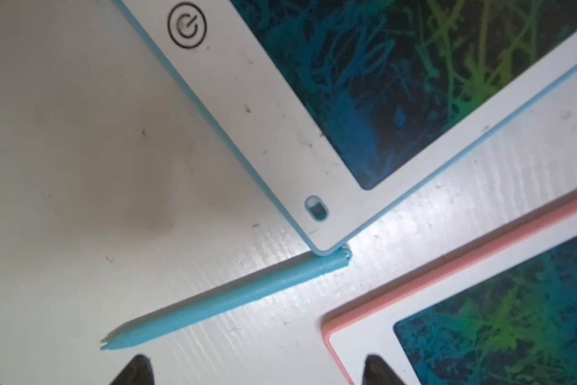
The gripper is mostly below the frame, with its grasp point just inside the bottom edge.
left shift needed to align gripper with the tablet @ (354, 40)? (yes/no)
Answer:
no
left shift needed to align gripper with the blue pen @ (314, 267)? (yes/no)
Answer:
no
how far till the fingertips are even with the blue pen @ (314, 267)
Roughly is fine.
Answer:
4 centimeters
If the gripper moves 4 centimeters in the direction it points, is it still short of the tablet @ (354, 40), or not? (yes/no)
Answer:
yes
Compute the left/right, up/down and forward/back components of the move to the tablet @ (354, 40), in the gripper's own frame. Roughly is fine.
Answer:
right: 3 centimeters, up: 8 centimeters, forward: 5 centimeters
